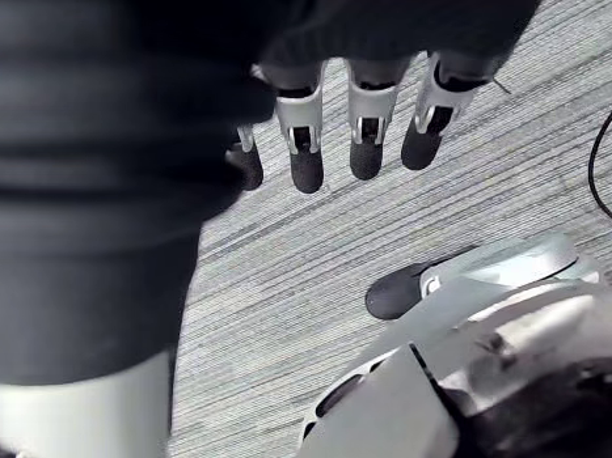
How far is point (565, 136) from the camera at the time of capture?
53.8 centimetres

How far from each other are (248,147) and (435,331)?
134 millimetres

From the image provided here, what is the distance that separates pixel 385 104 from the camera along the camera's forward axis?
0.153 m

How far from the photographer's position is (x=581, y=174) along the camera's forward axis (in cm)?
52.8

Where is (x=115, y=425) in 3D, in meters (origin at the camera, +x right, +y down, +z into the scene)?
(-0.033, 0.034, 0.067)

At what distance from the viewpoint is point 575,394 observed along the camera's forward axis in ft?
0.353

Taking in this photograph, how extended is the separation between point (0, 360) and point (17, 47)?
0.128ft

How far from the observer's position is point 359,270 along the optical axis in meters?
0.622

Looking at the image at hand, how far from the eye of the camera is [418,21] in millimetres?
76

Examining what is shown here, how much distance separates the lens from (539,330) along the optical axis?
140mm

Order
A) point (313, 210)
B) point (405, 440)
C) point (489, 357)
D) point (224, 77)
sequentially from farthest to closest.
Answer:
point (313, 210), point (489, 357), point (405, 440), point (224, 77)

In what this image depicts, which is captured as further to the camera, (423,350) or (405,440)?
(423,350)

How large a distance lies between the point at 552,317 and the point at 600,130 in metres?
0.506

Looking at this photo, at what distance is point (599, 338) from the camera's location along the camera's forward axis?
129mm

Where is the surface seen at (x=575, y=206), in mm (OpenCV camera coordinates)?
(360, -30, 526)

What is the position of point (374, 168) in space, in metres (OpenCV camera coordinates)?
(0.035, -0.031, 0.204)

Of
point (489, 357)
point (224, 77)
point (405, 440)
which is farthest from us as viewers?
point (489, 357)

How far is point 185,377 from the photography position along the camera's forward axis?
721mm

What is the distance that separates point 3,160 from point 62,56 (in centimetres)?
1.4

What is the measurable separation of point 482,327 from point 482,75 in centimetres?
9.9

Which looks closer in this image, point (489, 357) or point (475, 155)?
point (489, 357)

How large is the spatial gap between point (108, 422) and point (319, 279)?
0.585 meters

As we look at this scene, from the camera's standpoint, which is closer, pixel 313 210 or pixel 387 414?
pixel 387 414
